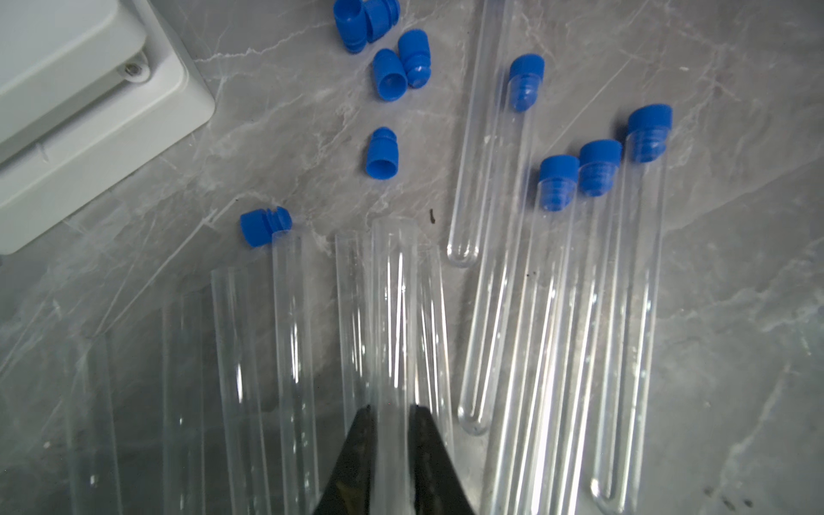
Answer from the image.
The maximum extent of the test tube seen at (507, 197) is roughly 16 cm.
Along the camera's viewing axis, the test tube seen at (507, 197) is 14 cm out.
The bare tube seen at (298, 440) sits 13 cm from the camera.
